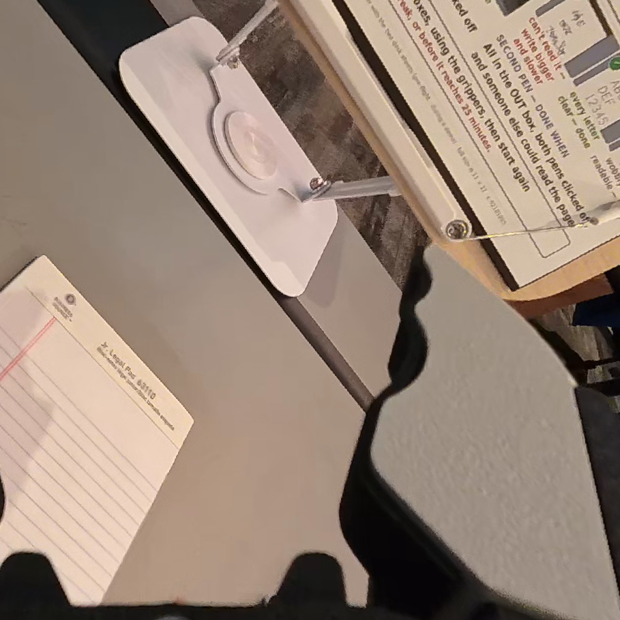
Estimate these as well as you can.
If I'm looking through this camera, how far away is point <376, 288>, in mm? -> The camera is 569 millimetres from point <376, 288>.
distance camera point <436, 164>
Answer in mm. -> Depth: 338 millimetres.
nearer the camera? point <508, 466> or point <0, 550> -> Looks like point <508, 466>.
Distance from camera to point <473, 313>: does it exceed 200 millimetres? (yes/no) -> no
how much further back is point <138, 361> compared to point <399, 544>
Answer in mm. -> Point <138, 361> is farther by 220 millimetres.
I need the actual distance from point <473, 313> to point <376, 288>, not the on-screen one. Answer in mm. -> Approximately 462 millimetres.
